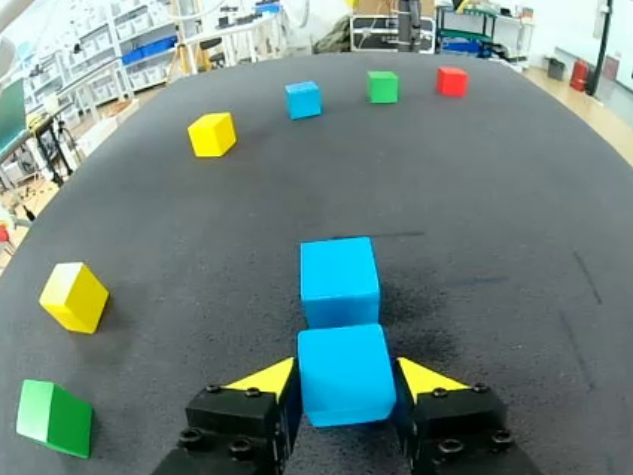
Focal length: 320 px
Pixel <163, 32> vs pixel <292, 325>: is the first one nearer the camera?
No
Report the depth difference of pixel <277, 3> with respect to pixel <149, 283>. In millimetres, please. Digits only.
2518
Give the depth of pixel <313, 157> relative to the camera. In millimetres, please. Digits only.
246
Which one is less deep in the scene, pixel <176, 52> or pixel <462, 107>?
pixel <462, 107>
